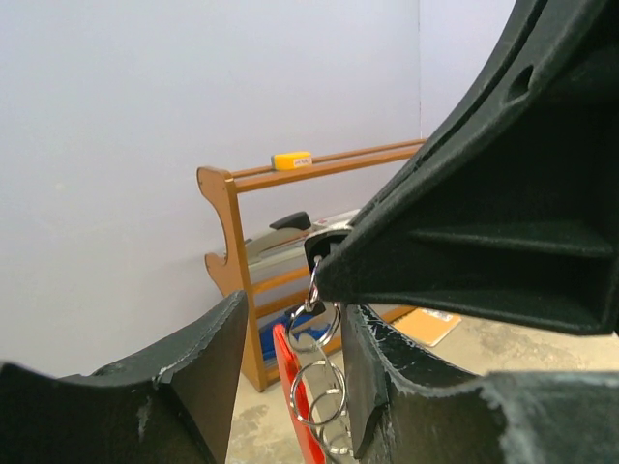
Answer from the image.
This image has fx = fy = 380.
How far must the jaws travel forward to reach the level of the wooden rack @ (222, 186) in m? A rough figure will do. Reply in plain English.
=> The along-axis distance from the fingertips to the wooden rack works out to 0.25 m.
The wooden rack, left or right of the fingertips, and how much in m? A rough figure will do. Reply in plain English.
=> The left/right displacement of the wooden rack relative to the tool tip is 0.10 m to the left.
